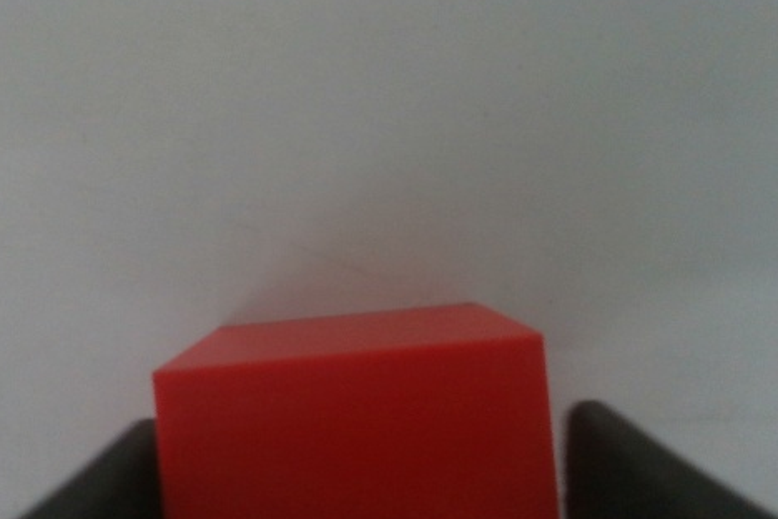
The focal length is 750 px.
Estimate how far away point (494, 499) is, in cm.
10.2
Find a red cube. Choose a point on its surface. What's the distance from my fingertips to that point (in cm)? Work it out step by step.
Where the fingertips would meet: pixel (384, 462), depth ~ 11.9 cm
Red cube: pixel (354, 426), depth ~ 10.1 cm
Forward = object depth - fingertip depth = 10.1 - 11.9 = -1.8 cm
Right of the fingertips ~ -0.5 cm
Down from the fingertips ~ -0.9 cm
Distance = sqrt(forward**2 + right**2 + down**2) = sqrt((-1.8)**2 + (-0.5)**2 + (-0.9)**2) = 2.1 cm
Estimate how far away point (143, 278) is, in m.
0.15
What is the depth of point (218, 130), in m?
0.15
